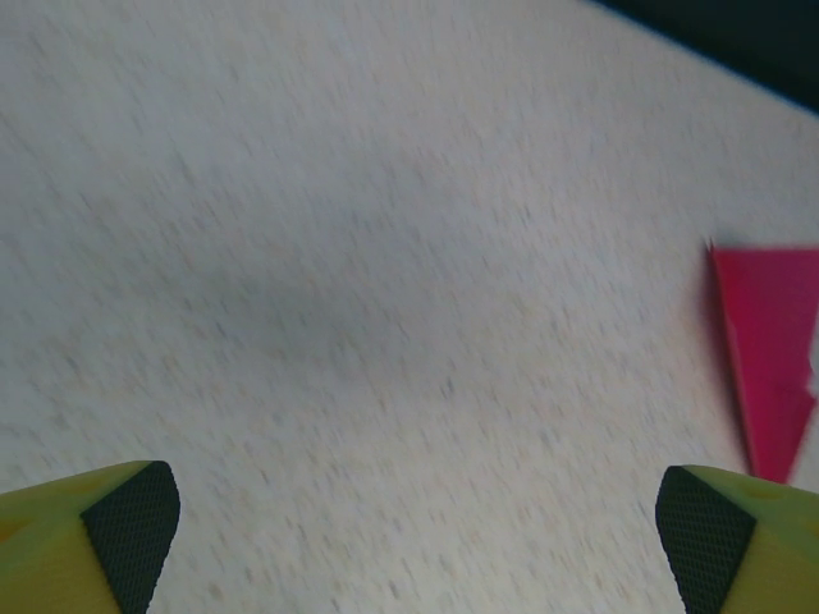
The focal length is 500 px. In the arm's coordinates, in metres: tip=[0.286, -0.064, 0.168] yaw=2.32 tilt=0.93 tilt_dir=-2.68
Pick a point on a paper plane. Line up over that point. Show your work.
Paper plane: at (768, 371)
Spot straight below the gripper: (295, 507)
Offset right in the picture ≈ 0.295 m
Offset up in the picture ≈ 0.087 m
Picture right, in the arm's axes = (cos(yaw), sin(yaw)) = (cos(2.32), sin(2.32)) = (-0.681, 0.732)
Picture up, in the arm's axes = (-sin(yaw), cos(yaw)) = (-0.732, -0.681)
Move = offset right * picture right + offset up * picture up = 0.295 * (-0.681, 0.732) + 0.087 * (-0.732, -0.681) = (-0.265, 0.157) m
New position = tip + move = (0.286, -0.064) + (-0.265, 0.157) = (0.021, 0.093) m
Length of the move = sqrt((-0.265)^2 + 0.157^2) = 0.308 m
Already lined up (within 0.02 m)? 0.308 >= 0.02, so no
